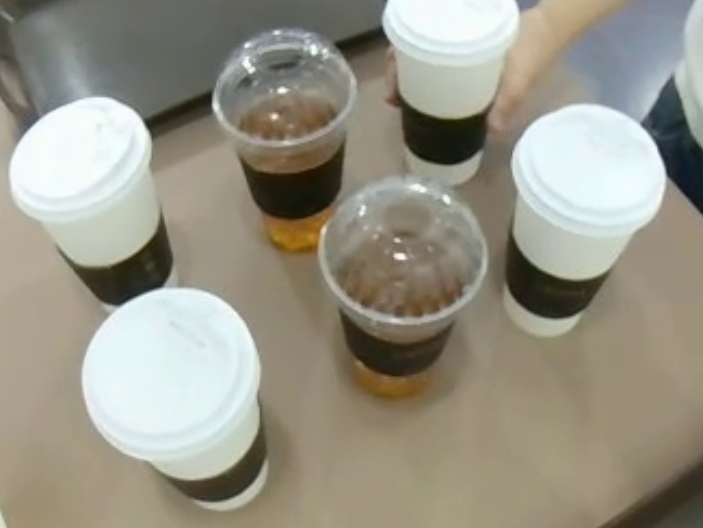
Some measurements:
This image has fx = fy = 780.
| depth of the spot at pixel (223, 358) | 37 centimeters |
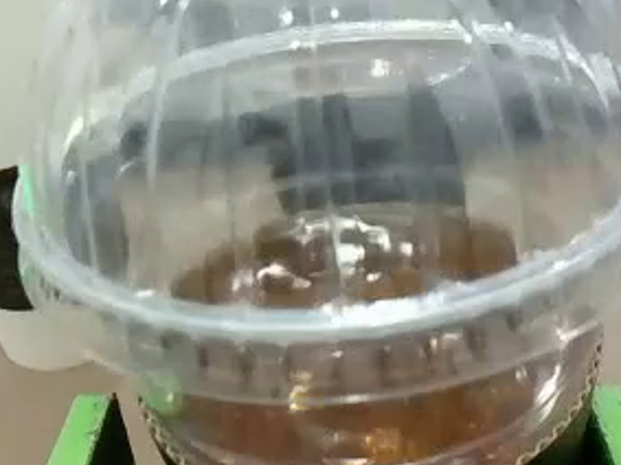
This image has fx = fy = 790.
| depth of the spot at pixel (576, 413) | 10 centimeters |
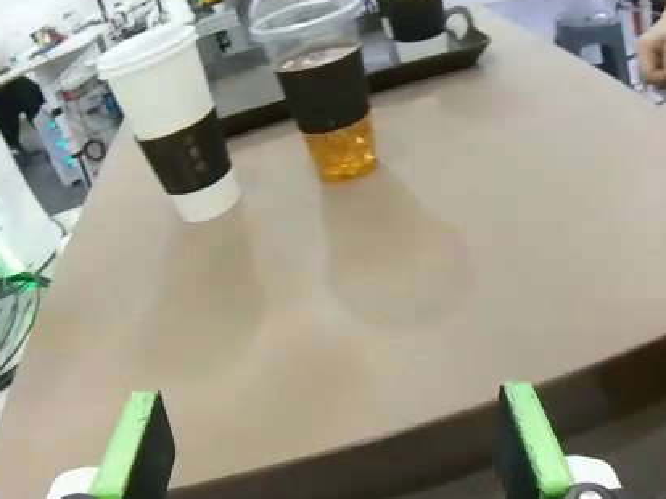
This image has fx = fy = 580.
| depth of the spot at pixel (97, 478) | 10 centimeters |
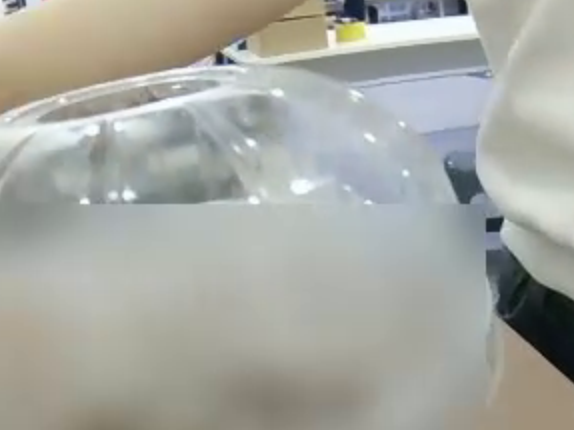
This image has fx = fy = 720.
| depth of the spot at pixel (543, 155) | 41 centimeters |
